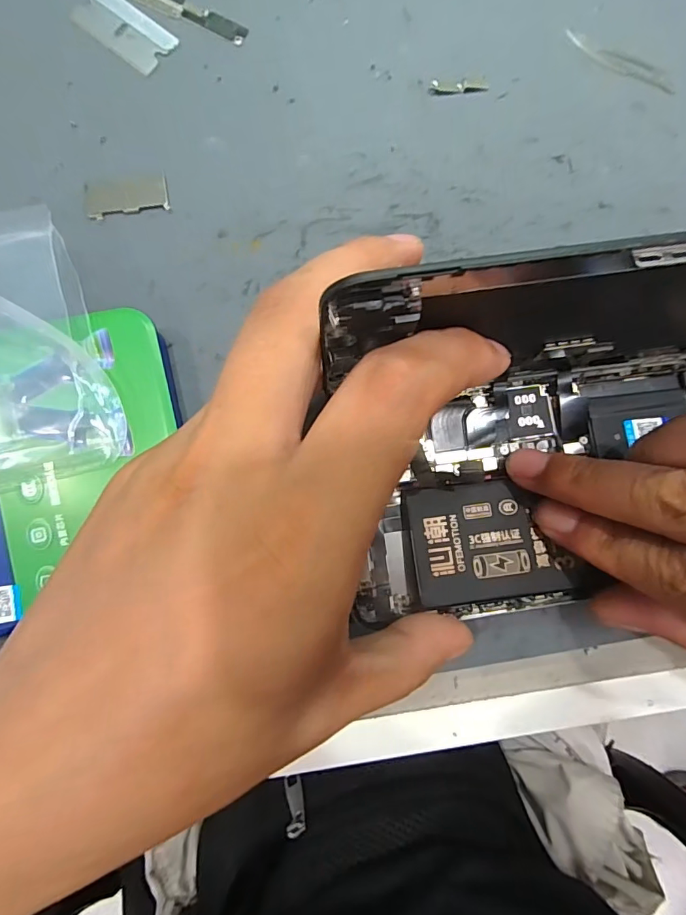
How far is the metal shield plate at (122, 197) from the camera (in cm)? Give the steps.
Endpoints: (84, 202), (168, 191)
True size ≈ 3.0 cm
Apparent size = sqrt((168 - 84)^2 + (202 - 191)^2) = 85 px
Focal length ≈ 450 px
Depth = focal length * true size / apparent size = 450 * 3.0 / 85 = 15.9 cm
